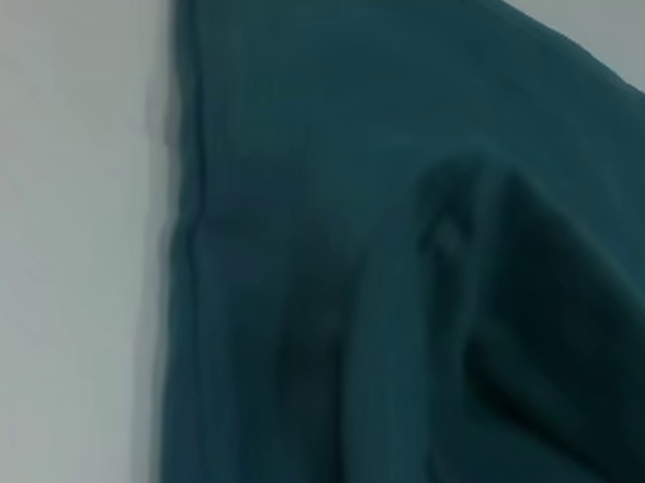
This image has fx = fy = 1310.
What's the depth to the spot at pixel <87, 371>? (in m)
0.250 m

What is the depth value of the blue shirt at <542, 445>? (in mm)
317 mm

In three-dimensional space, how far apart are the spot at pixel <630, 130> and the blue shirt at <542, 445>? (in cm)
22.8 cm

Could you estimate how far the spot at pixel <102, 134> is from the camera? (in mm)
311 mm

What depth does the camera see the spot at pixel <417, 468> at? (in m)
0.282 m

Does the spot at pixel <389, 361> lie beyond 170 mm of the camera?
Yes

